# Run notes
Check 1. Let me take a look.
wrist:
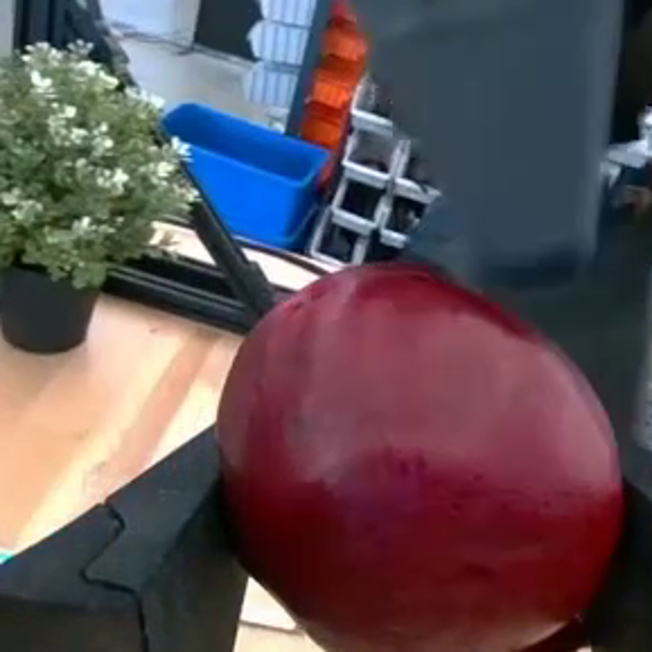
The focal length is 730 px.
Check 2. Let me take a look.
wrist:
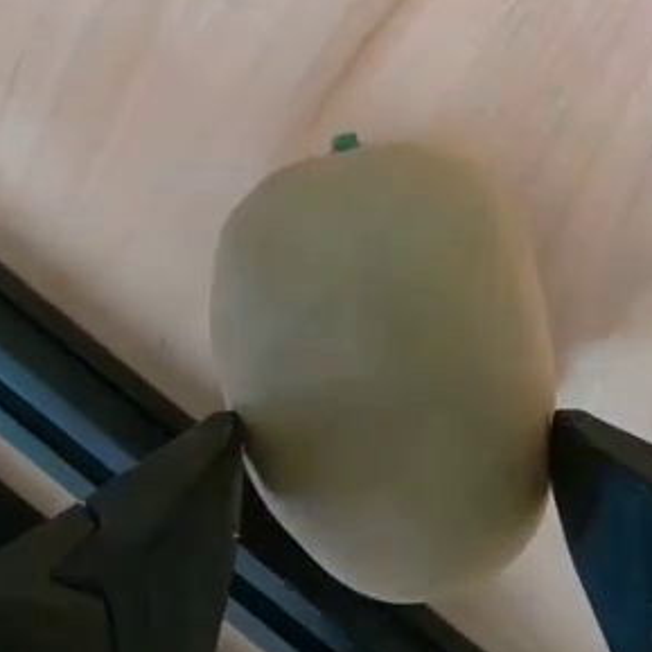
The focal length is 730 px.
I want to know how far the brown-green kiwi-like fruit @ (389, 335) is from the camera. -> 3.8 in.
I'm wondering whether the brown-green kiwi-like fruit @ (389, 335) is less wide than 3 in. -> Yes.
